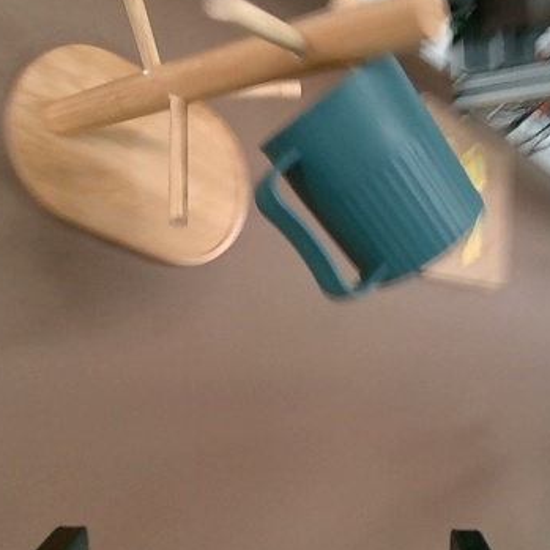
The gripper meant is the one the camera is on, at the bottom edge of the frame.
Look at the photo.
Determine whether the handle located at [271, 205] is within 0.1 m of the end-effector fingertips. No
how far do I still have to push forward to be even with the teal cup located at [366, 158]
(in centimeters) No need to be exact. 13 cm
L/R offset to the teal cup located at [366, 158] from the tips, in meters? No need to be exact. Right 0.04 m
